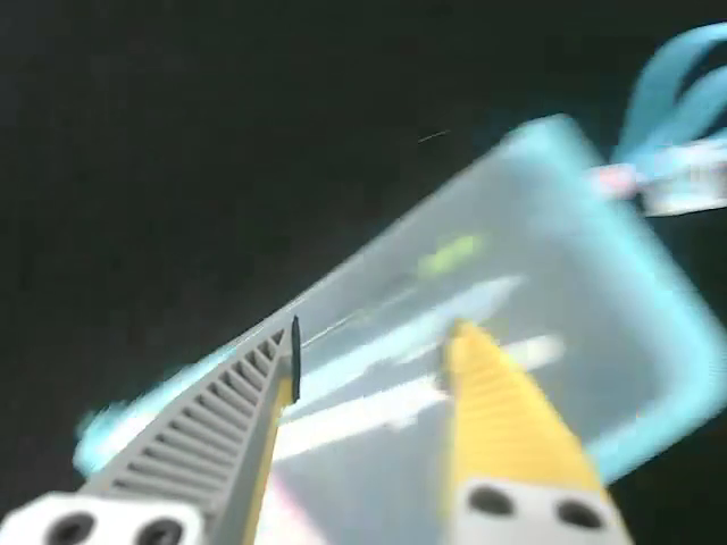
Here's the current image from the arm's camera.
Question: In this image, is the point at (209, 175) over 0.3 metres away from the camera?
Answer: No

Question: How far from the camera would you say the point at (123, 418) is?
Answer: 0.207 metres

Question: From this vantage point, how far off is the point at (626, 183)?
Answer: 0.229 metres

